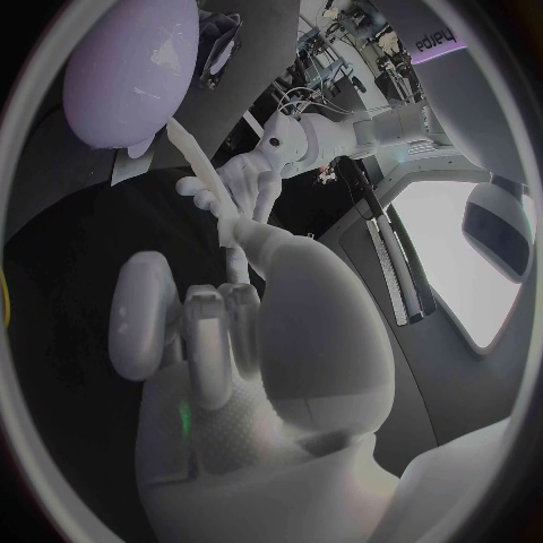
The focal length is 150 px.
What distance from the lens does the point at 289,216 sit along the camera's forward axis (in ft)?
9.909

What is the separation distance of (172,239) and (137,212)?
22.4cm

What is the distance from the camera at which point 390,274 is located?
1.359 feet

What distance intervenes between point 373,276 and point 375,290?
0.578ft

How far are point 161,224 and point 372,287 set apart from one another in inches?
80.78

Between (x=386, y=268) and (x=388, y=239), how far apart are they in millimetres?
101

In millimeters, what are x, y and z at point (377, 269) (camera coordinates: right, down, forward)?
(1392, -12, 1636)

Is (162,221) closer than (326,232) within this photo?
Yes

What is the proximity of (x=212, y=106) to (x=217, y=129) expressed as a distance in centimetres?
14.3

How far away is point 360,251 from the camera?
2.026m

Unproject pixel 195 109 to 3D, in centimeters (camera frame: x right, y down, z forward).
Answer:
(-21.3, -38.5, 32.5)

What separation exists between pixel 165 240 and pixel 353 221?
9.596 ft

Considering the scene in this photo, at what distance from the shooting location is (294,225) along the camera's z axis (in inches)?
122.16

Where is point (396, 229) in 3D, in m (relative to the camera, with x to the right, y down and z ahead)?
(0.480, -0.125, 0.438)

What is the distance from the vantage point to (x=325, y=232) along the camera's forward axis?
3135 mm

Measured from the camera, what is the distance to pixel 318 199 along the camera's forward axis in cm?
285.4

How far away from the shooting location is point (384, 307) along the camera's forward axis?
1.323m

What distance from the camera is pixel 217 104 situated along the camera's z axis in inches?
15.25

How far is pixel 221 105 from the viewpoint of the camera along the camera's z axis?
406 mm

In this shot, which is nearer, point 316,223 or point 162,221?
point 162,221
